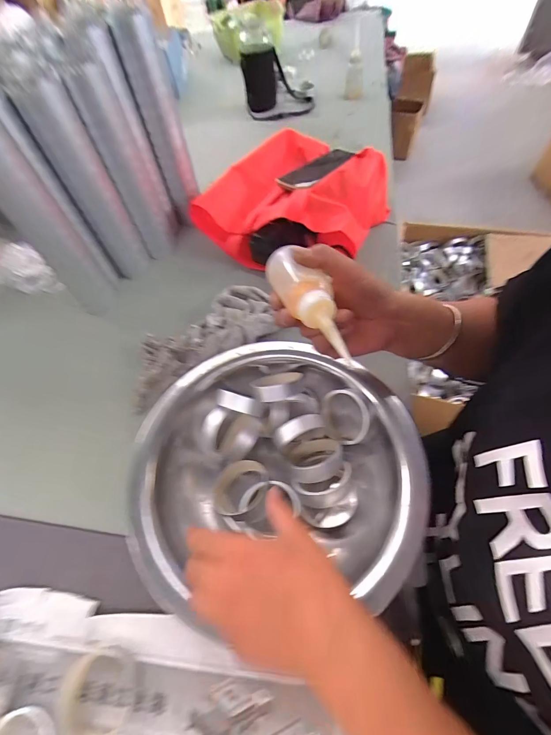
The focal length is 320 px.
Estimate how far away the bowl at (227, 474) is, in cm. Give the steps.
Endpoints: (128, 489), (429, 489)
True size ~ 35.7 cm
Size in pixels = 429 - 128 = 301 px
Depth = focal length * true size / size in pixels = 320 * 35.7 / 301 = 38.0 cm
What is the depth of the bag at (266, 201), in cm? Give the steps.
Endpoints: (190, 206), (390, 208)
True size ~ 37.0 cm
Size in pixels = sqrt((390 - 190)**2 + (208 - 206)**2) = 200 px
Depth = focal length * true size / size in pixels = 320 * 37.0 / 200 = 59.2 cm
